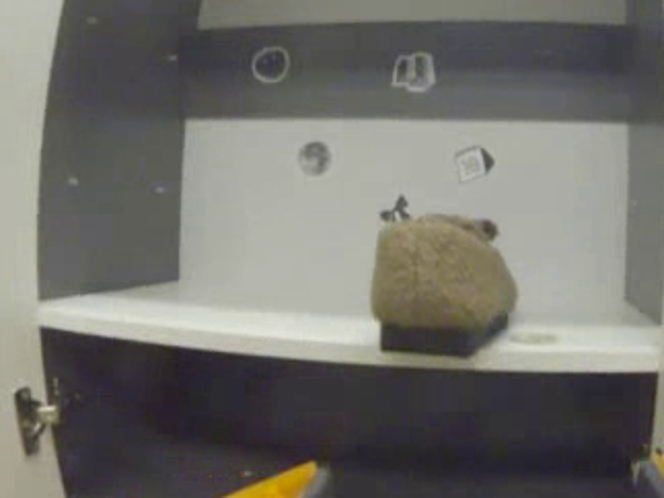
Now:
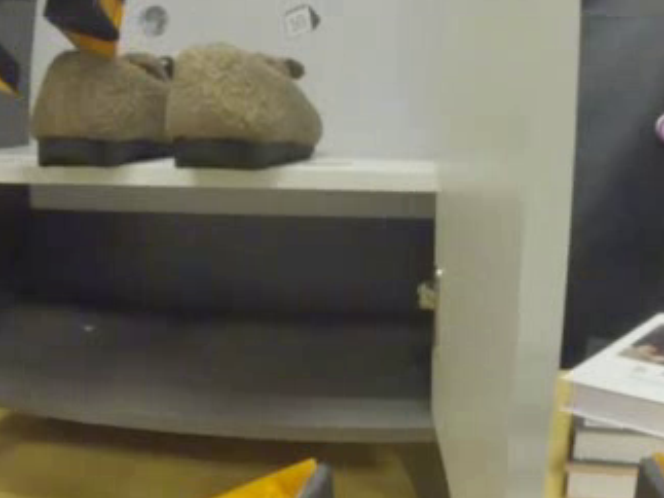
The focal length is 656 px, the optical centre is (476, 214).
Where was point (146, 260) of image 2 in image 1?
[310, 406]
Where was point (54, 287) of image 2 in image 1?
[205, 425]
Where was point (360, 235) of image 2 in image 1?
[544, 388]
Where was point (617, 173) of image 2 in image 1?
out of view
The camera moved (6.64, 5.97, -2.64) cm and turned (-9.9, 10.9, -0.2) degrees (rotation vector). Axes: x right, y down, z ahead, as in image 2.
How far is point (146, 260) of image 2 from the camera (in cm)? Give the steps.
In image 1: (310, 406)
Lens distortion: too large to triangulate
Depth ≈ 66.3 cm
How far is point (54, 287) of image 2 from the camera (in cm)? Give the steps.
In image 1: (205, 425)
Lens distortion: too large to triangulate
Depth ≈ 65.0 cm
